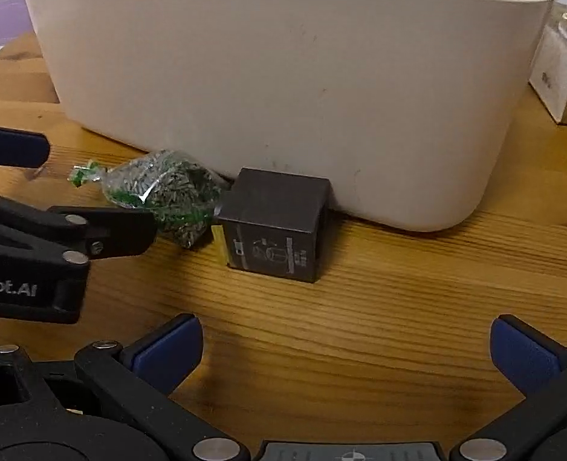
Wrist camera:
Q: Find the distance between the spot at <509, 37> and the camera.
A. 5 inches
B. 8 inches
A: A.
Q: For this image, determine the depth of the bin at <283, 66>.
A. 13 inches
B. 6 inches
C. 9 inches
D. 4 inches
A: B.
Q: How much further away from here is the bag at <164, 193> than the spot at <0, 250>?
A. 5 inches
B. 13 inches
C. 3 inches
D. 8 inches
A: C.
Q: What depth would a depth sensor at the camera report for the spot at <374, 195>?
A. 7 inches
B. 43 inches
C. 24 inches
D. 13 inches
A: A.
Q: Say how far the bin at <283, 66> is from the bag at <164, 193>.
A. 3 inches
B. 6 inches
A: A.
